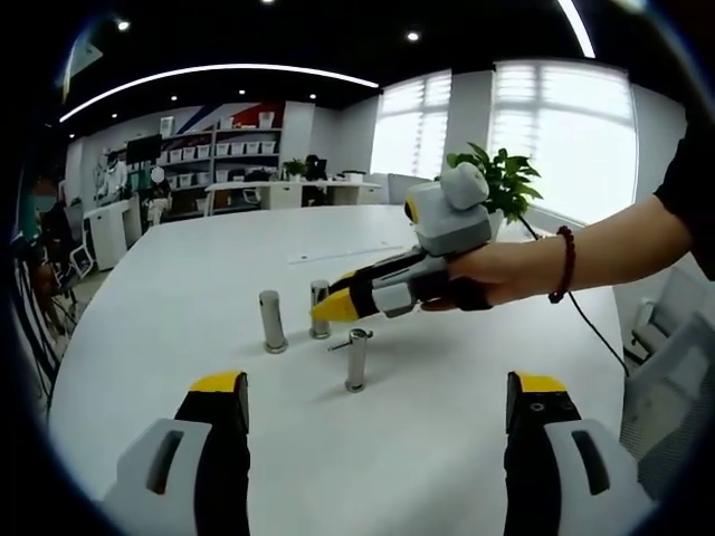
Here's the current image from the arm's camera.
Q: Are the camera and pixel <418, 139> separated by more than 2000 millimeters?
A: Yes.
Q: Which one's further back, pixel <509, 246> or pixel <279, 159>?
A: Pixel <279, 159>.
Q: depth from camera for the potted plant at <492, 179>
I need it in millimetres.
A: 694 millimeters.
